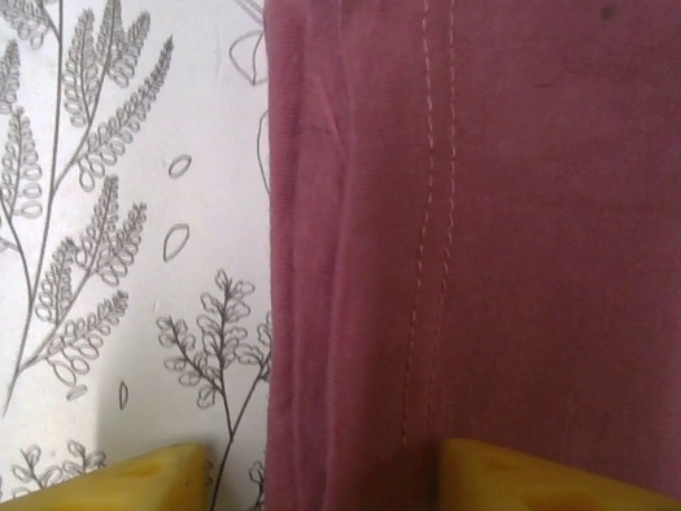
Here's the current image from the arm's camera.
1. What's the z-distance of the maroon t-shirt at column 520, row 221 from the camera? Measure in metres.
0.096 m or so.
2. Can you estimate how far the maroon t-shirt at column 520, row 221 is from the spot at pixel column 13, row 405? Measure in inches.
Straight line: 3.8 in.
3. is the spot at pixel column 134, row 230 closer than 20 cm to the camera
yes
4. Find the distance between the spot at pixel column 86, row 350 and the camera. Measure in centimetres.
8.6 cm, roughly.
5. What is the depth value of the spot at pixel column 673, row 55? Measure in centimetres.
Close to 9.7 cm.
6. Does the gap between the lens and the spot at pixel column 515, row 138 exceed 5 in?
no
